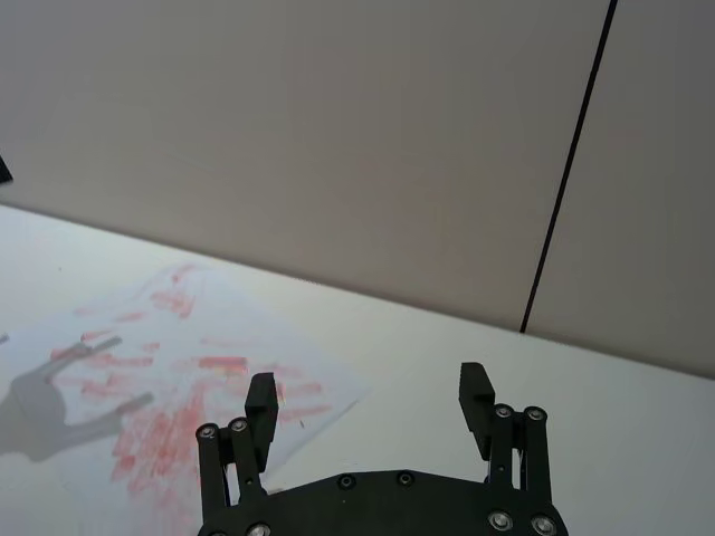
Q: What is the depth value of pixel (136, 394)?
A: 36.3 centimetres.
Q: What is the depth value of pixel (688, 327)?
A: 35.2 centimetres.
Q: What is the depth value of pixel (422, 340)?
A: 41.7 centimetres.
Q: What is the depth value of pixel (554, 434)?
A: 32.3 centimetres.
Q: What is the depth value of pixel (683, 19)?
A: 25.6 centimetres.
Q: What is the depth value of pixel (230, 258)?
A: 56.1 centimetres.
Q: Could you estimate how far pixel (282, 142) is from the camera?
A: Around 43.3 centimetres.
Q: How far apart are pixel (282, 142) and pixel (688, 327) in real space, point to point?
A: Estimated: 39.1 centimetres.
